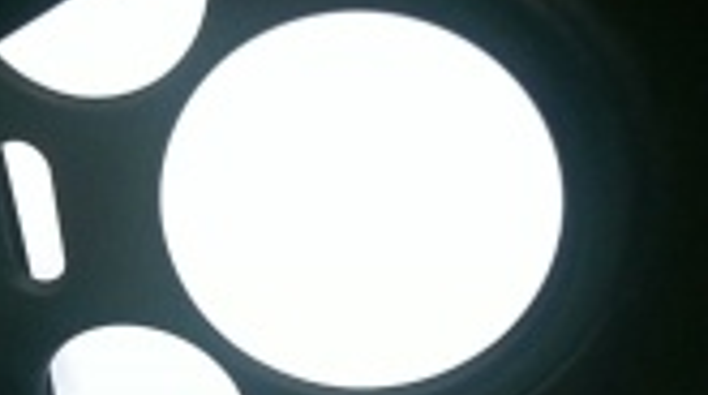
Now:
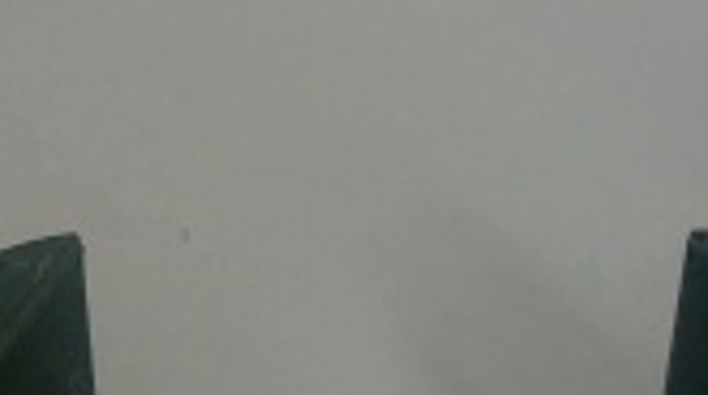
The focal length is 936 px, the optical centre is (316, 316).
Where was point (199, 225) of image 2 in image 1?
out of view
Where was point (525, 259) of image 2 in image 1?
out of view
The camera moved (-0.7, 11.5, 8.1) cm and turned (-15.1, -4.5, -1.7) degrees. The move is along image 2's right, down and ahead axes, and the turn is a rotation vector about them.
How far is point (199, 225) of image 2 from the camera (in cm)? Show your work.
In image 1: out of view, so can't triangulate
Depth by eye: about 20.3 cm
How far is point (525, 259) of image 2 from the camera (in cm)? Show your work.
In image 1: out of view, so can't triangulate
Depth by eye: about 17.8 cm
